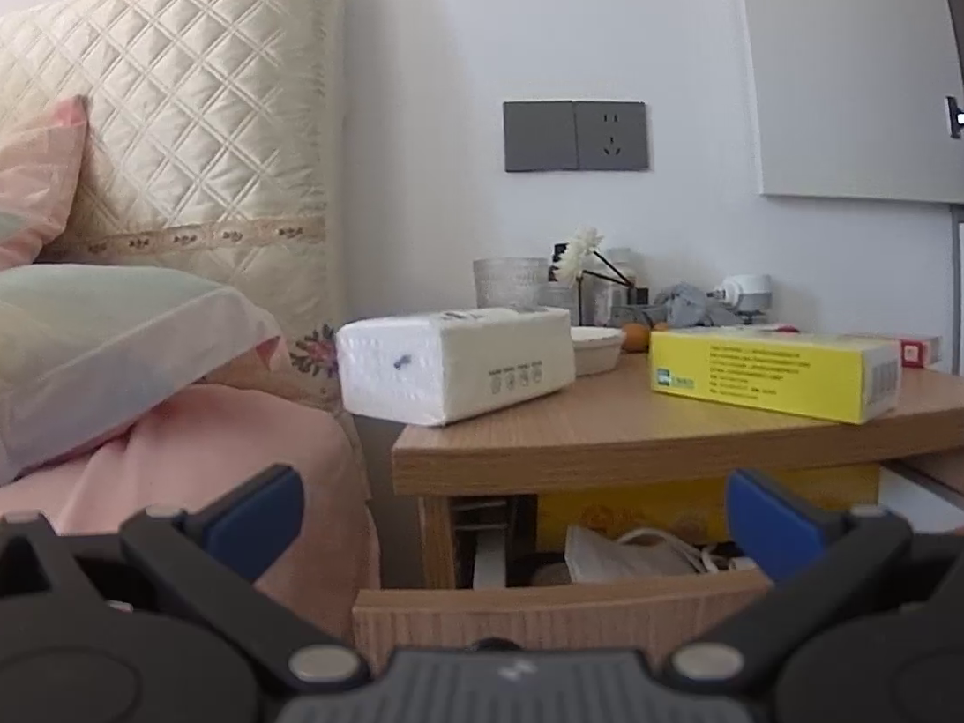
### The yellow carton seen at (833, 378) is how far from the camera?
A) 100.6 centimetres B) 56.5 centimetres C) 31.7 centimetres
C) 31.7 centimetres

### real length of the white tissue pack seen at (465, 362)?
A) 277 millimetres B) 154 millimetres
B) 154 millimetres

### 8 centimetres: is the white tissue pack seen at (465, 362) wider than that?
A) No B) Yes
A) No

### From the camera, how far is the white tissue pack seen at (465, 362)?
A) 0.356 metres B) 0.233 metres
A) 0.356 metres

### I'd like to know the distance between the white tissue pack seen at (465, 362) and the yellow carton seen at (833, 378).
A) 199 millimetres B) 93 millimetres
A) 199 millimetres

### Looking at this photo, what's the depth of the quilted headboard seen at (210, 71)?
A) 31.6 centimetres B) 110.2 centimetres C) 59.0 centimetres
C) 59.0 centimetres

